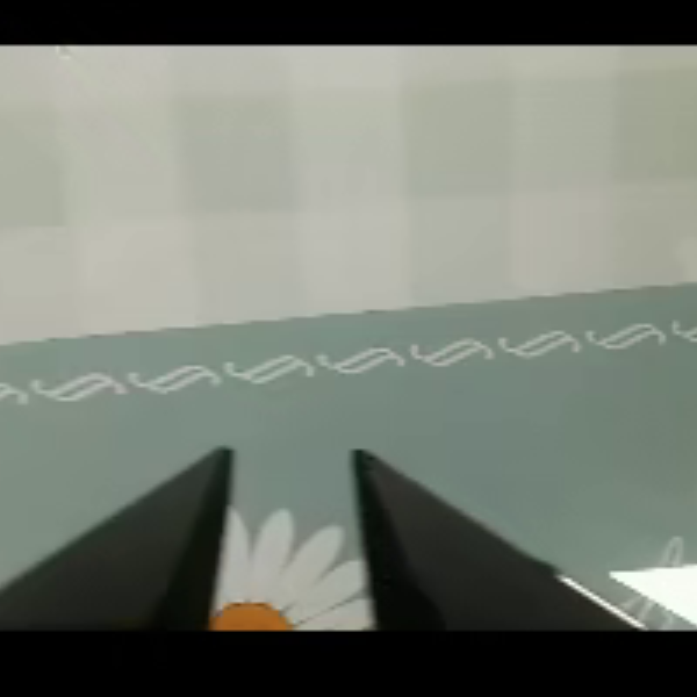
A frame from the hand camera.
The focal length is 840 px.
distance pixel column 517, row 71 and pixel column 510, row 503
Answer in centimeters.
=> about 16.6 centimeters
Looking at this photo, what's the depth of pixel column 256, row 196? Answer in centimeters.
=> about 29.1 centimeters
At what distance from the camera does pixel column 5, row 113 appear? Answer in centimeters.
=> about 26.7 centimeters
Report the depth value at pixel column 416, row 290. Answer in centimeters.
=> about 31.1 centimeters
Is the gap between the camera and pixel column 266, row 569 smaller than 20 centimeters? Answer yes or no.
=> no
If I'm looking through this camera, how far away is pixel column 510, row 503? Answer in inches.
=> about 13.4 inches
